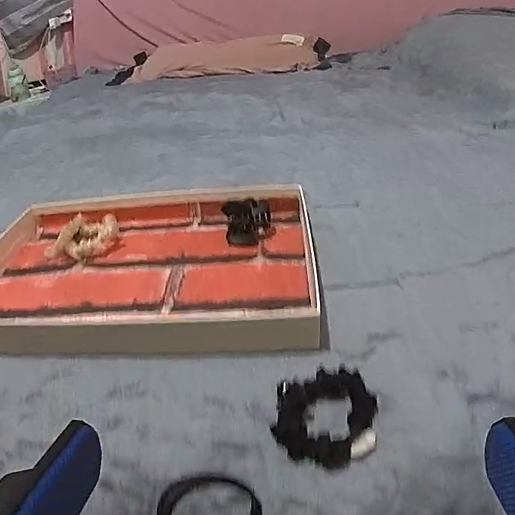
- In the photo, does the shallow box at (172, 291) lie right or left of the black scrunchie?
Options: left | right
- left
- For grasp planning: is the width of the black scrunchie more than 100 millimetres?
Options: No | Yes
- No
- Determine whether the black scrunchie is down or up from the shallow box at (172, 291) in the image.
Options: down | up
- down
